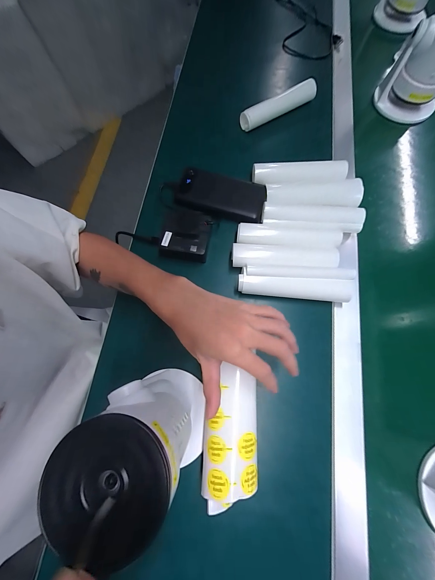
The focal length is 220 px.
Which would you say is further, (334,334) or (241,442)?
(334,334)

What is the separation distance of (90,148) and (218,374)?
5.563 ft

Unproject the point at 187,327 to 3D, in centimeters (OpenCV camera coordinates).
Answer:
(-3.2, 4.0, 23.8)

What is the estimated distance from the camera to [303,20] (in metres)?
0.419

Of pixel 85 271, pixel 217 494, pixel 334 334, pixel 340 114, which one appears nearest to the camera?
pixel 217 494

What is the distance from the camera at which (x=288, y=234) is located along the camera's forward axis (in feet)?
1.170

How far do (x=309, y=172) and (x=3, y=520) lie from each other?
0.573 metres

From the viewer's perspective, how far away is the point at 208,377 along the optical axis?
0.759ft

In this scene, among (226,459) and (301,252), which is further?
(301,252)

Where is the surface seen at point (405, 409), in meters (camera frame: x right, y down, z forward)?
(0.592, 0.376, 0.710)

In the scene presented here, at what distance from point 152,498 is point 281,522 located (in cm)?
24.4

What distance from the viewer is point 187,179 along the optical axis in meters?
0.397

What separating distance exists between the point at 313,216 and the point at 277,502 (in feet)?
1.344

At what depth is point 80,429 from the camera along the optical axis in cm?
15.5

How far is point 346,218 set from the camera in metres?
0.354

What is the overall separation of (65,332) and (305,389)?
1.118 feet

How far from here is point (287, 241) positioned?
35.4 centimetres

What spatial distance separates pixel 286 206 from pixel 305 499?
0.420m

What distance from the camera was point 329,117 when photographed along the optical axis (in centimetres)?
44.3

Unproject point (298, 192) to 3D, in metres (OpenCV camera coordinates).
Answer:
(0.133, -0.160, 0.370)

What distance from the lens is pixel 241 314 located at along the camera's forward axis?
24.1cm

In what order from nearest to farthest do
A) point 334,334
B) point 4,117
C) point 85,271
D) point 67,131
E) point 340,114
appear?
1. point 85,271
2. point 334,334
3. point 340,114
4. point 4,117
5. point 67,131

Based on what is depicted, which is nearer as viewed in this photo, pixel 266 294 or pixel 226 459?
pixel 226 459
